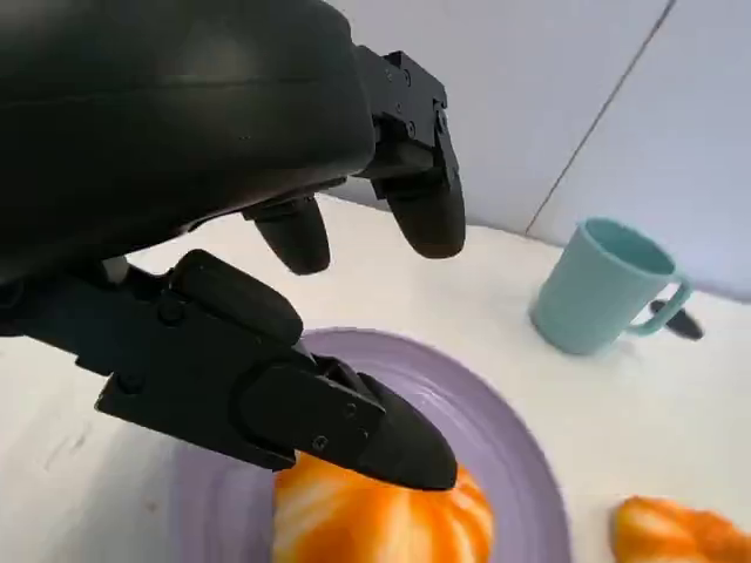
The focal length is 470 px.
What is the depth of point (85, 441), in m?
0.23
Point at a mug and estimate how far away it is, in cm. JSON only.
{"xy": [611, 270], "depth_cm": 34.6}
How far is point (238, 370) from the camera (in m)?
0.09
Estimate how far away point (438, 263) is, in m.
0.45
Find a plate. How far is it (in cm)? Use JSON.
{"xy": [223, 495], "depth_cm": 21.7}
